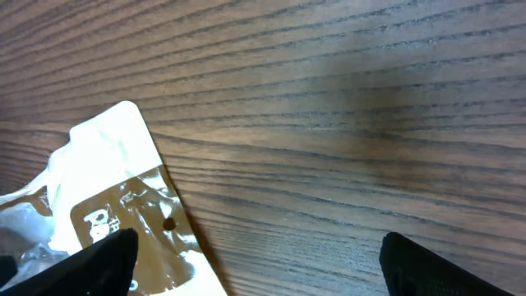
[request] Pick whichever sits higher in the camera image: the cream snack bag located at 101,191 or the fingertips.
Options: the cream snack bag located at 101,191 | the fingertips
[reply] the cream snack bag located at 101,191
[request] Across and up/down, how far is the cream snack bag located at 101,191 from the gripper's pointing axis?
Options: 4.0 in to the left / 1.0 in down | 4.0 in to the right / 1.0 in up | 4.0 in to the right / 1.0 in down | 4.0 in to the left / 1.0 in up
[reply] 4.0 in to the left / 1.0 in down
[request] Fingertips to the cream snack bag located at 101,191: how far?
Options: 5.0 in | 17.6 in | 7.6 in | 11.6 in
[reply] 5.0 in
